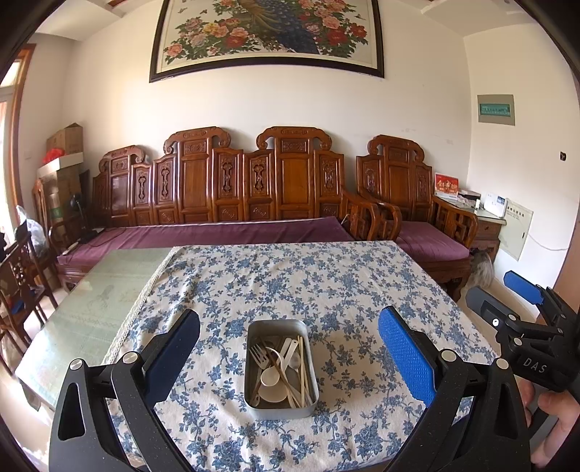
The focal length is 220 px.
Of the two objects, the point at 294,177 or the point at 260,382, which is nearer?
the point at 260,382

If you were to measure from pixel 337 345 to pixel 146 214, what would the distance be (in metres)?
1.64

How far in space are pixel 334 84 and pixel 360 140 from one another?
47.2cm

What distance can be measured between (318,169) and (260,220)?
0.54m

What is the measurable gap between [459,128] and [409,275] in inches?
71.53

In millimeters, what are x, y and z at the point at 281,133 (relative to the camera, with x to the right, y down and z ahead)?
(-59, -783, 1399)

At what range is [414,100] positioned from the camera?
4.362ft

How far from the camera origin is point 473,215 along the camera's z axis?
1.09 meters

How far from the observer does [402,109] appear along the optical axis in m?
1.37

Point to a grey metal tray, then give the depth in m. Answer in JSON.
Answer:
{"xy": [254, 394], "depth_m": 0.330}

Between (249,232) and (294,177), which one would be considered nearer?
(249,232)

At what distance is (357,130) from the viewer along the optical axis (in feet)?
4.75

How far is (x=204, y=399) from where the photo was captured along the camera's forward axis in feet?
1.06

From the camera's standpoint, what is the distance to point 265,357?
0.42 metres

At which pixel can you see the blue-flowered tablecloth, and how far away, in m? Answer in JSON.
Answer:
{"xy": [326, 276], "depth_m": 0.719}

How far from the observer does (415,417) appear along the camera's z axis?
0.28 meters

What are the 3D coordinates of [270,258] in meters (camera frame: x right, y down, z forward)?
(-0.070, 0.041, 0.823)

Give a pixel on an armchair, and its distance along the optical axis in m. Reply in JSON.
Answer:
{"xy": [417, 203], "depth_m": 1.571}

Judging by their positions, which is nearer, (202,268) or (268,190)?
(202,268)

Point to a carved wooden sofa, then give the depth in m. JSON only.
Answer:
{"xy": [225, 189], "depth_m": 1.473}

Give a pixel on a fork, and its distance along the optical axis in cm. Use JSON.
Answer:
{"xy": [258, 352], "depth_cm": 42.0}

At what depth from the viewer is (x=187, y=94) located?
1.23 metres
